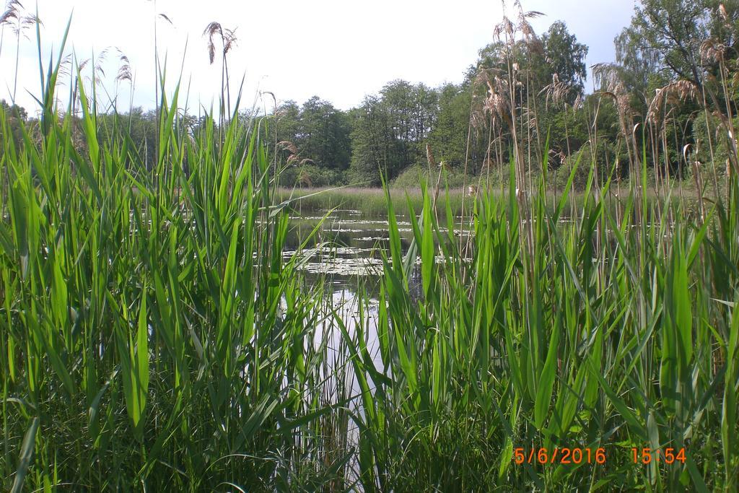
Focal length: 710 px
Question: Depth estimate for the feathery reed plume near column 670, row 97, please. (Unit: cm) Answer in JSON.
Answer: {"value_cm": 289}

Question: The feathery reed plume near column 670, row 97 less wide than 20 centimetres? Answer in JSON.
Answer: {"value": true}

